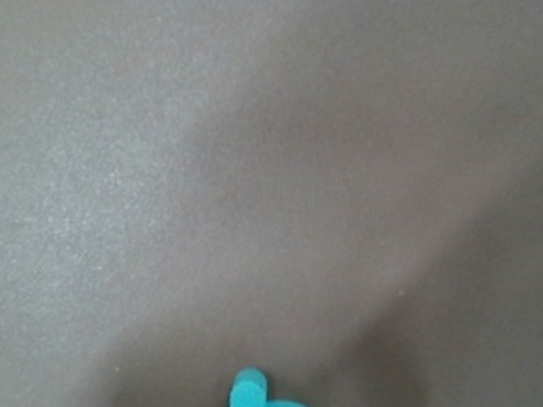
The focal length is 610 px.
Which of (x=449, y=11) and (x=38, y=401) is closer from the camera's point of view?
(x=449, y=11)

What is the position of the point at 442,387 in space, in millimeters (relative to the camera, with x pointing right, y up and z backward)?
(43, -47, -148)

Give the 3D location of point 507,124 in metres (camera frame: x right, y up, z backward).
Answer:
(0.055, 0.018, -0.140)

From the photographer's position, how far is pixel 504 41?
138 millimetres

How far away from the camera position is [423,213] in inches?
5.68

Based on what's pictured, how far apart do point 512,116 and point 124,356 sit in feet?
0.369

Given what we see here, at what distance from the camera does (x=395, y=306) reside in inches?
5.80

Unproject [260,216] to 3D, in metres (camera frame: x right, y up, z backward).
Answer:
(-0.002, -0.003, -0.148)

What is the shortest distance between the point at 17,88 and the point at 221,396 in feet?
0.299

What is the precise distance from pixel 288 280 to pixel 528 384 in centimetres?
6.6

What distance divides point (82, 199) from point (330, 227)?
2.43 inches

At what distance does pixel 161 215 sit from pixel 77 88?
1.42 inches

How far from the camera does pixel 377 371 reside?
15.0cm

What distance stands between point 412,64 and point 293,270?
56 mm

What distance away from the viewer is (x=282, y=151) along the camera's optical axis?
5.75 inches

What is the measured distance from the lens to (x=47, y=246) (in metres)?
0.155

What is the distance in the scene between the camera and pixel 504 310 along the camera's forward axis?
0.475 ft

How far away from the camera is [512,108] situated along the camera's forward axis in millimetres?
139

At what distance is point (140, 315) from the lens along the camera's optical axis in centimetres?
15.4
